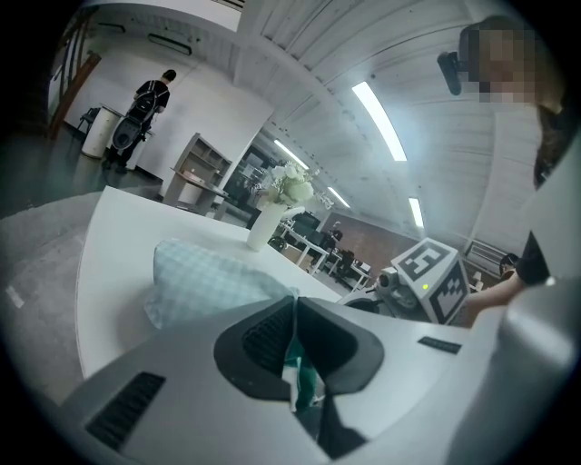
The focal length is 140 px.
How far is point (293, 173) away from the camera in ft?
1.28

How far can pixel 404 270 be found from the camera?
134mm

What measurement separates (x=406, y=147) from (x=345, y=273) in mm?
3617

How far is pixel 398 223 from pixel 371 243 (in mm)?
1152

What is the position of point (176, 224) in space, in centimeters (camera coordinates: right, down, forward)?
(-28.7, -1.8, 28.0)

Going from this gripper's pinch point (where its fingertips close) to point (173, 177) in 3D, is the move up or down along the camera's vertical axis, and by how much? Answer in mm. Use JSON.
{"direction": "up", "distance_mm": 806}

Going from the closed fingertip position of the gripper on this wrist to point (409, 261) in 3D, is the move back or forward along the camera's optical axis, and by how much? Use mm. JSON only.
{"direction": "forward", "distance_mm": 27}

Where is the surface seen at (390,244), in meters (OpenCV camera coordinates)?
(3.173, 0.408, 3.870)

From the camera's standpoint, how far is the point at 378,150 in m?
2.07

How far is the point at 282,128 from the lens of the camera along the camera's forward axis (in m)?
3.07

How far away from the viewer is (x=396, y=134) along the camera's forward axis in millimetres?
1217

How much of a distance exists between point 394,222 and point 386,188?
176.5 centimetres

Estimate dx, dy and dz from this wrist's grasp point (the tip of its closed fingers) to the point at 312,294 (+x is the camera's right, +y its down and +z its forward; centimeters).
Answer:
(5.3, 13.5, 27.8)

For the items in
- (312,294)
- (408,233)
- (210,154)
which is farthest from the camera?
(408,233)

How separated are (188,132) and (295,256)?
10.465 feet

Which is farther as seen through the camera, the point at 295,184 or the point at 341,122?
the point at 341,122

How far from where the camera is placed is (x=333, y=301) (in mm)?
419

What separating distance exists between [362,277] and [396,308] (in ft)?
14.14

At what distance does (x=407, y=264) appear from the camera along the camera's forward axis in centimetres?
13.7

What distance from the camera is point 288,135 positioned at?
3.29 meters

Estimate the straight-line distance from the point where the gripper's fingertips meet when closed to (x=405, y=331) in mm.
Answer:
79

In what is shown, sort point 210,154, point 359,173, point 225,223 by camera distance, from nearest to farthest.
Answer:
point 225,223 < point 210,154 < point 359,173

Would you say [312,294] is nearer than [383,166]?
Yes

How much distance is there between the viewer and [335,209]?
5.12 metres

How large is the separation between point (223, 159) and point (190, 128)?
0.99 metres

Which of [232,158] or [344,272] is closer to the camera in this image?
[232,158]

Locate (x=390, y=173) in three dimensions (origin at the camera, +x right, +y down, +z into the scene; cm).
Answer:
(204.9, -123.6, 237.2)
